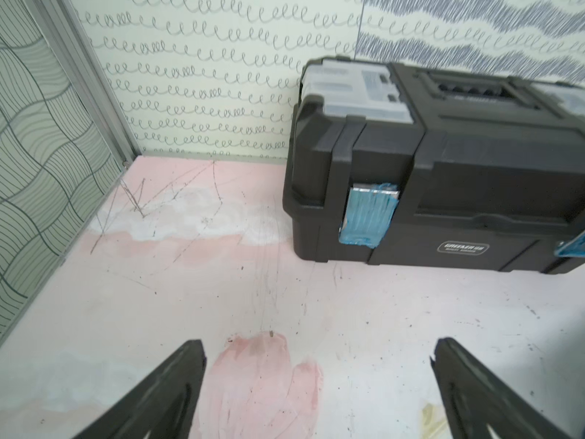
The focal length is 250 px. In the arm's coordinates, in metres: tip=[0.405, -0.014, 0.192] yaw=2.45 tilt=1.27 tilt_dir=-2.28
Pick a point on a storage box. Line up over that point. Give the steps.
Storage box: at (505, 162)
Going straight down, the gripper lands at: (306, 427)
Error right in the image ≈ 0.163 m
Error up in the image ≈ 0.148 m
Image right, in the arm's axes = (cos(yaw), sin(yaw)) = (cos(2.45), sin(2.45)) = (-0.770, 0.638)
Image up, in the arm's axes = (-sin(yaw), cos(yaw)) = (-0.638, -0.770)
Move = error right × image right + error up × image up = 0.163 × (-0.770, 0.638) + 0.148 × (-0.638, -0.770) = (-0.220, -0.010) m
Goal = tip + move = (0.405, -0.014) + (-0.220, -0.010) = (0.185, -0.024) m
Length of the move = √((-0.220)² + (-0.010)²) = 0.220 m
Lined up before the move (within 0.02 m)? 0.220 ≥ 0.02, so no
